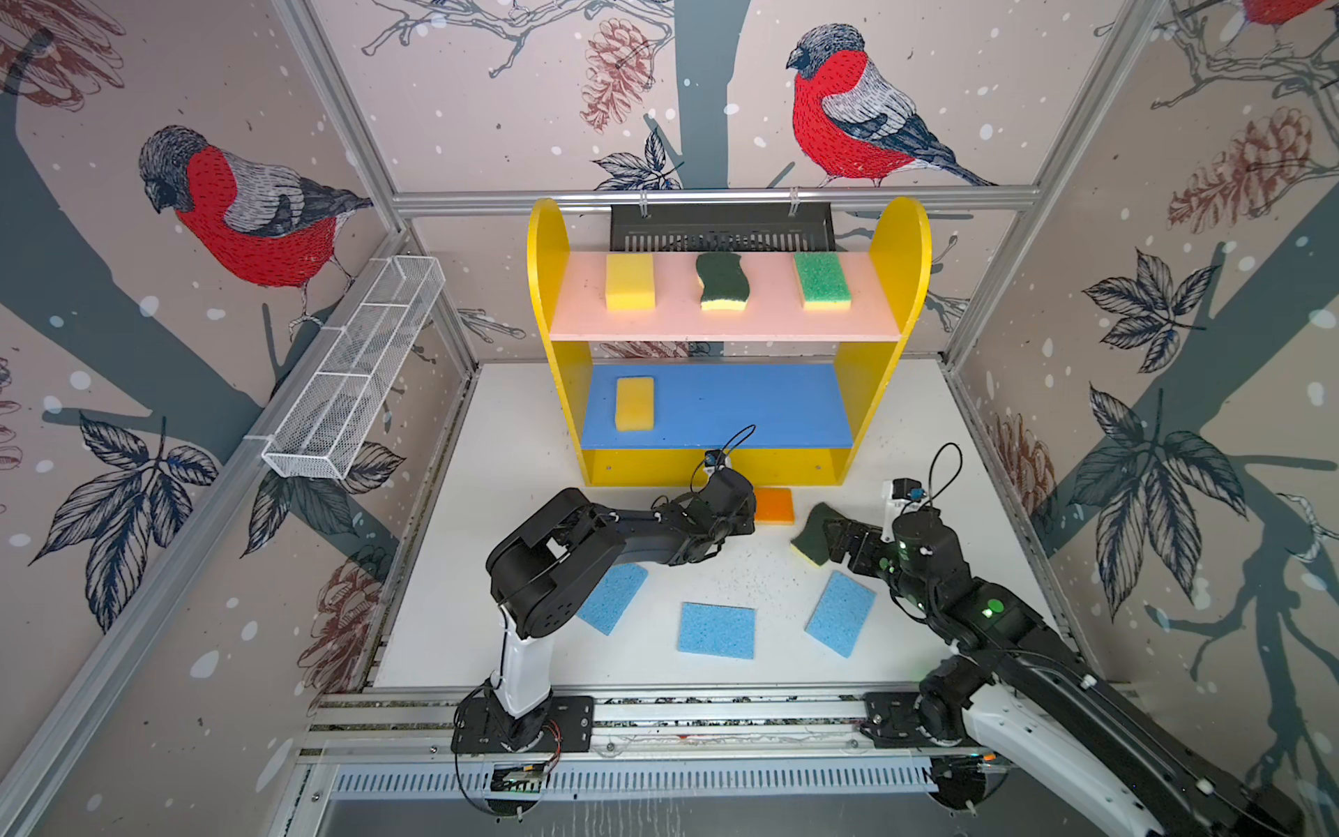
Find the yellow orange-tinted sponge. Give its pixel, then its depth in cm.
(634, 395), 94.6 cm
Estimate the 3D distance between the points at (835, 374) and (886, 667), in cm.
52.5
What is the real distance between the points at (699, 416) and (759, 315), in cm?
27.1
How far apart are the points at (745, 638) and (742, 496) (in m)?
0.247
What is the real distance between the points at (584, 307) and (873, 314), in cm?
42.2
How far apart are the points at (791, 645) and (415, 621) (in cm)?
62.5
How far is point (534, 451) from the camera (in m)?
1.074
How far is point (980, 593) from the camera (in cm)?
57.8
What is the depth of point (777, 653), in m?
0.809
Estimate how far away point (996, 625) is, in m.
0.541
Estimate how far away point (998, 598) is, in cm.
56.3
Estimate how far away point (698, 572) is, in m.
0.896
